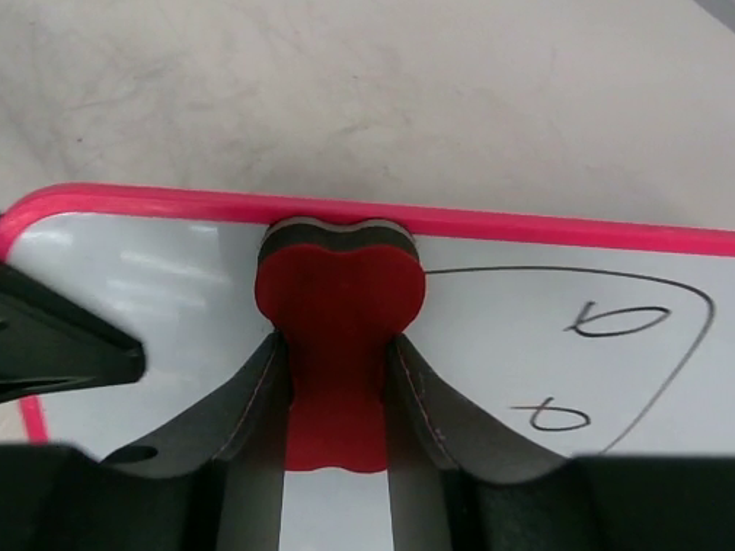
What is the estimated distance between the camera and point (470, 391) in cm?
17.8

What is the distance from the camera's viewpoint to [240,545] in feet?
0.243

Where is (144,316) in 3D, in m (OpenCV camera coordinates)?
(-0.060, 0.011, 0.149)

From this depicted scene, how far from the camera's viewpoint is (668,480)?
0.035m

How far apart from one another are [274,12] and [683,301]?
10.85 inches

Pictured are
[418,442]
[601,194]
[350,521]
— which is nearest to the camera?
[418,442]

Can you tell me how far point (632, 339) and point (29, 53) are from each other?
0.334 metres

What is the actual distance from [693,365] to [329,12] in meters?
0.274

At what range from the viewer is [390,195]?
1.106 ft

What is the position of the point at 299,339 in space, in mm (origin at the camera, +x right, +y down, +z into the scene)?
(-16, 15, 133)

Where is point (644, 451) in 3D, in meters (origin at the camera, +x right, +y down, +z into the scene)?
(0.097, 0.062, 0.203)

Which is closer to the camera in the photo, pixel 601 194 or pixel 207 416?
pixel 207 416

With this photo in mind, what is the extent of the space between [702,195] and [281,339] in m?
0.343

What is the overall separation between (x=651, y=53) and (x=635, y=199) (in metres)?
0.098

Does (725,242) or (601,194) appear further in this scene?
(601,194)

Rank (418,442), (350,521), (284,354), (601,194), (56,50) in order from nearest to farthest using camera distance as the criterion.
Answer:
(418,442), (284,354), (350,521), (56,50), (601,194)

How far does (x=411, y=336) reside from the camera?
6.43 inches

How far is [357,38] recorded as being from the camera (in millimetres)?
341

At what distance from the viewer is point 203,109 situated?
32.2cm

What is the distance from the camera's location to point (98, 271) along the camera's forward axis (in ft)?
0.461

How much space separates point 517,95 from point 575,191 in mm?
70

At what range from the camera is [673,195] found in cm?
37.0

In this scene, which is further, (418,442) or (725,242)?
(725,242)
